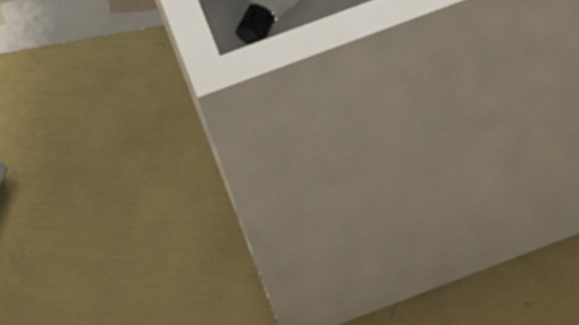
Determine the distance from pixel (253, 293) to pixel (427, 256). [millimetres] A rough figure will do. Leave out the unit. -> 83
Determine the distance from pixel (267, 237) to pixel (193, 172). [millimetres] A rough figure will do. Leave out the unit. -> 143
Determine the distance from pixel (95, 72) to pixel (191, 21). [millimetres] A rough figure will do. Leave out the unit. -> 259
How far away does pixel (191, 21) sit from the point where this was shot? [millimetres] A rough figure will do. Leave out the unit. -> 459
